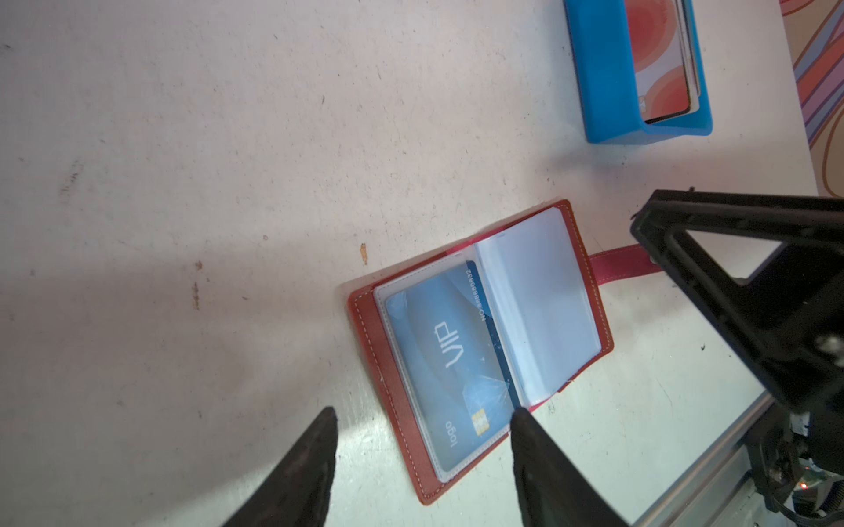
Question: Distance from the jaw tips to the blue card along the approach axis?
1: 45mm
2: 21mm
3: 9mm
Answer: 1: 45mm

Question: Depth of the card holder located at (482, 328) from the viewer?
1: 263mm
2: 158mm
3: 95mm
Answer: 2: 158mm

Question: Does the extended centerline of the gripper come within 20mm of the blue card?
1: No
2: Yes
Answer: 1: No

